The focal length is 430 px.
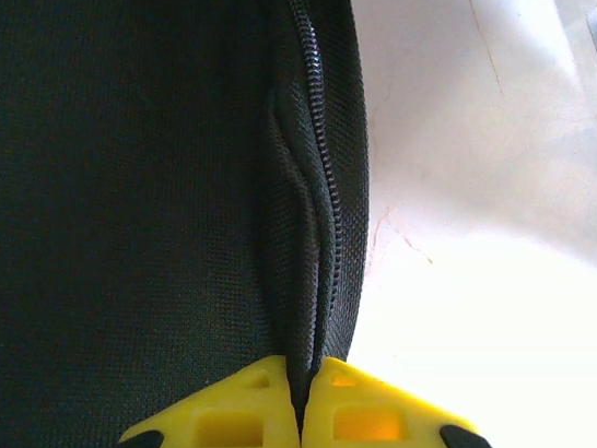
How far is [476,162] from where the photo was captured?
0.245 meters

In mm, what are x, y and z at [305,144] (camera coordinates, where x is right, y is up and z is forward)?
(2, 22, 117)

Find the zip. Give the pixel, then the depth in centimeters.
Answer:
[323,213], 11.1 centimeters

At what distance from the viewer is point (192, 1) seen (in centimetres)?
17.4

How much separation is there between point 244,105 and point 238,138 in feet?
0.044

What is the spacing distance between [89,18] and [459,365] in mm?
226

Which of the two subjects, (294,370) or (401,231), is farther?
(401,231)

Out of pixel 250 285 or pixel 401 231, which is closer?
pixel 250 285

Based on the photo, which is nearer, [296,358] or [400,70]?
[296,358]

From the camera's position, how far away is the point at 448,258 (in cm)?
22.6

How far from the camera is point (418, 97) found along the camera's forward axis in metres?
0.234

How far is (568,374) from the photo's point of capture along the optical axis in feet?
0.819

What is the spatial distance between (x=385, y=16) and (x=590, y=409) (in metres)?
0.256

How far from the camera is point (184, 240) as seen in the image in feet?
0.507

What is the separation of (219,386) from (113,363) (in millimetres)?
77

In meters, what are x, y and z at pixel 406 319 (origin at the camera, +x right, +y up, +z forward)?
(0.052, -0.046, 0.209)

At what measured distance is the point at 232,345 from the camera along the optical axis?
14.8 cm

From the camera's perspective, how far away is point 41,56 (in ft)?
0.484
